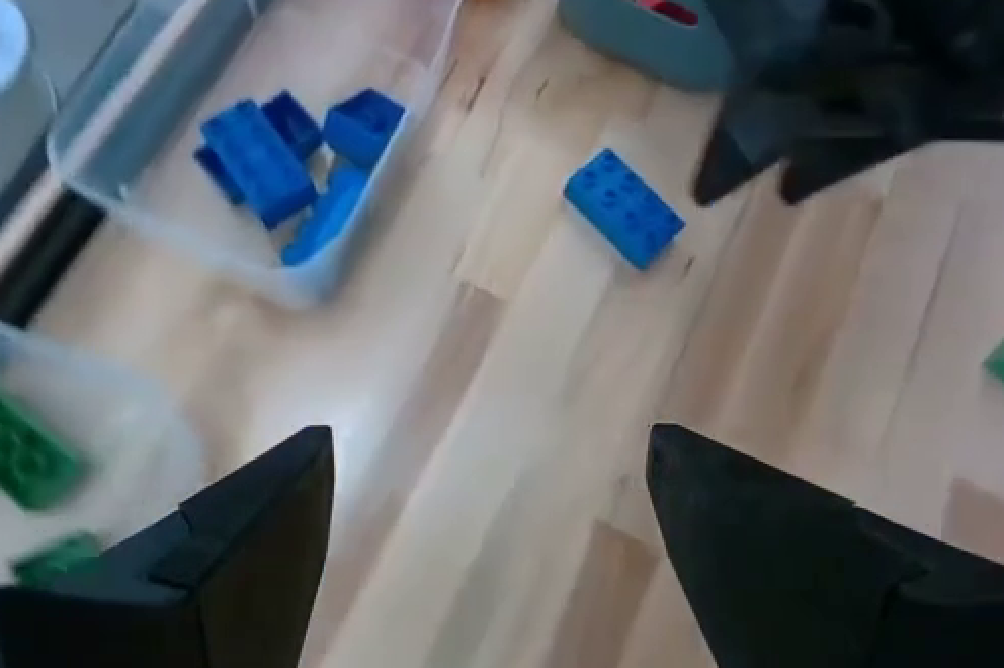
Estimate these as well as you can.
How long is it, the loose blue block?
A. 6.8 cm B. 3.2 cm
Answer:
A. 6.8 cm
How wide do my fingers need to spread to hold the loose blue block?
A. 2.7 cm B. 1.3 cm C. 3.8 cm D. 1.9 cm
Answer:
C. 3.8 cm
Compute the depth of the loose blue block in camera coordinates.
A. 70.4 cm B. 19.4 cm C. 37.0 cm D. 133.8 cm
Answer:
C. 37.0 cm
